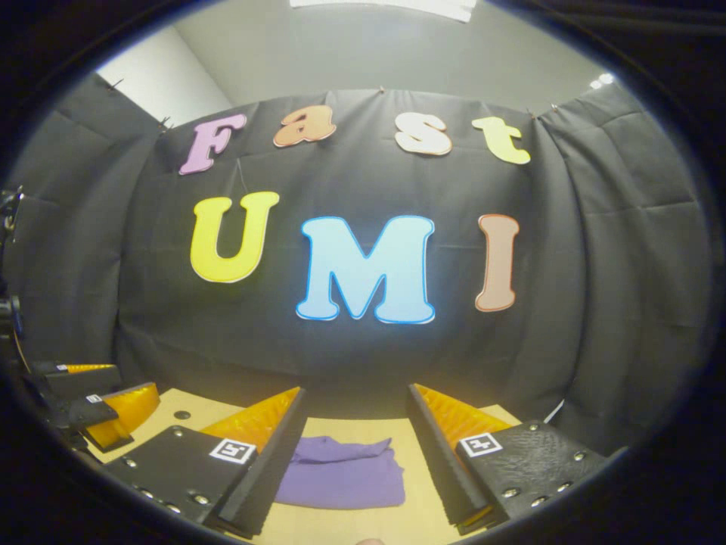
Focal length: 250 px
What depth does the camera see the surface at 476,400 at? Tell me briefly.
Close to 0.577 m.

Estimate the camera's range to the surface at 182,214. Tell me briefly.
Maybe 0.624 m.

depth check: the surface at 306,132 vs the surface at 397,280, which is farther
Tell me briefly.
The surface at 306,132, I'd say.

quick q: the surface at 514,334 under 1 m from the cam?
Yes.

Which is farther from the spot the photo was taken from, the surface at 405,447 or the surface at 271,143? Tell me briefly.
The surface at 271,143 is further away.

